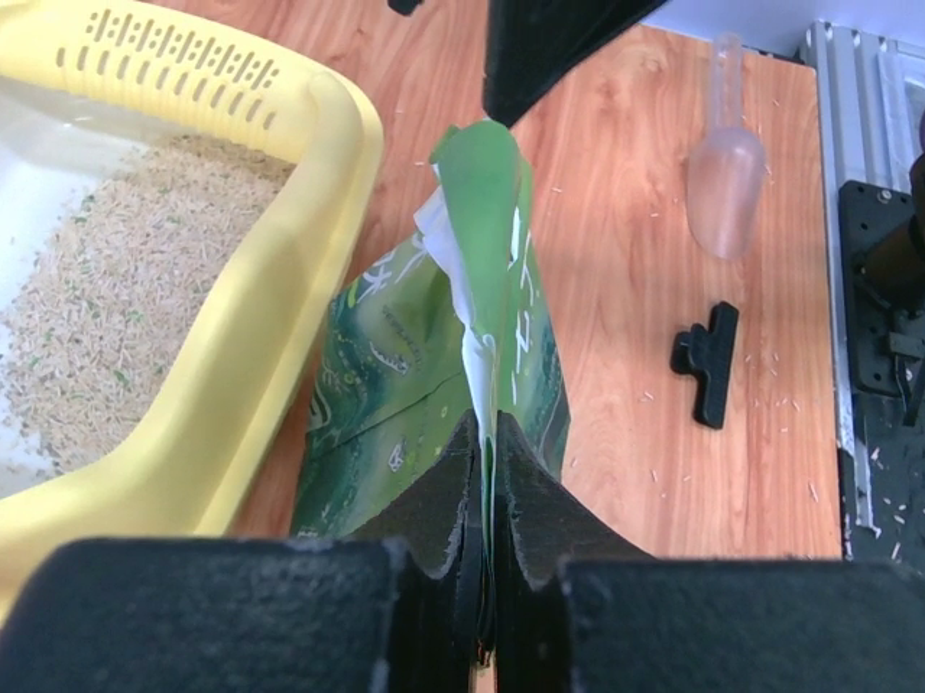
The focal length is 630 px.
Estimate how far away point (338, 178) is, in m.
0.36
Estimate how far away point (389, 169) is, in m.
0.49
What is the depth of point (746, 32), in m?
0.67
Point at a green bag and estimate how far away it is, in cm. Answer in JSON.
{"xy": [438, 350], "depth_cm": 24.1}
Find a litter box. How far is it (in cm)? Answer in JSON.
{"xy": [38, 85], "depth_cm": 40.6}
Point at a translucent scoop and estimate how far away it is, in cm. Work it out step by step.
Pixel: (727, 155)
Endpoints: (702, 140), (764, 153)
Apparent span = √((764 - 702)² + (153 - 140)²) = 63 px
Real span ≈ 5.1 cm
Distance from the camera = focal length · real span / apparent span = 630 · 5.1 / 63 = 51.0 cm
